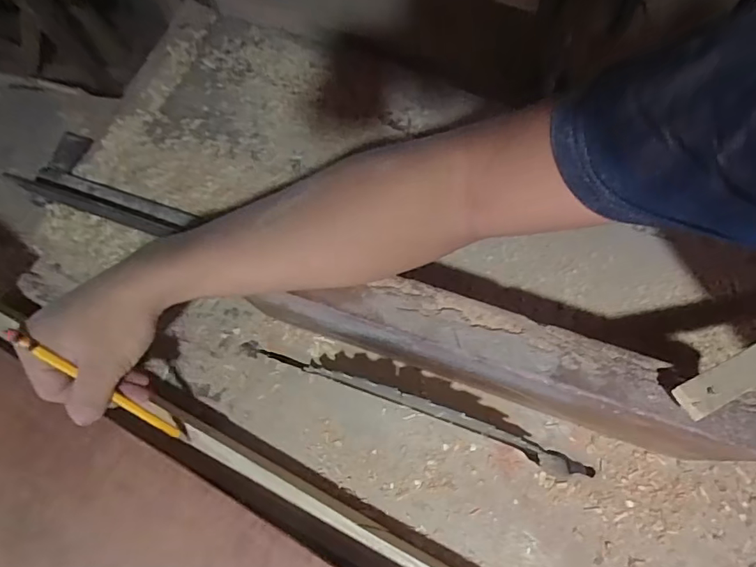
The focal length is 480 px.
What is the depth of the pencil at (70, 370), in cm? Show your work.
Opposite edges: (8, 334), (186, 435)
Real span parallel to the image plane ~ 16.0 cm
Apparent span = sqrt((186 - 8)**2 + (435 - 334)**2) = 205 px
Distance = focal length * real span / apparent span = 480 * 16.0 / 205 = 37.5 cm
